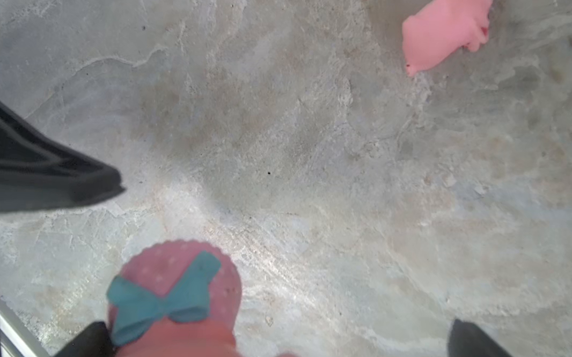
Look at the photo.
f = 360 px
**Could you check which is nearer to the camera, the surface at (244, 184) or the teal bow at (191, 299)?**
The teal bow at (191, 299).

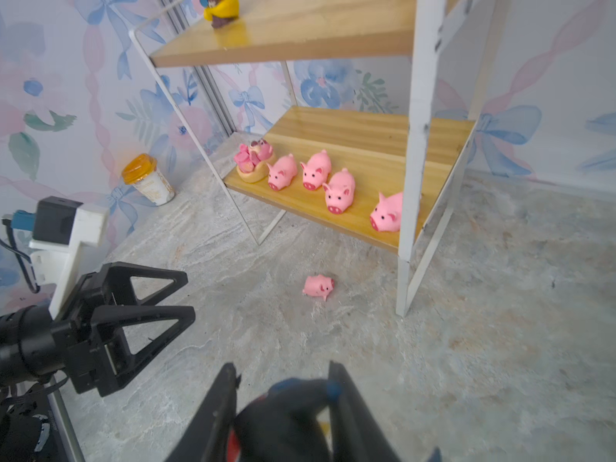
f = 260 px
**Could you check which is nearer to the camera, the surface at (272, 349) or the orange-lidded cup at (149, 179)?**
The surface at (272, 349).

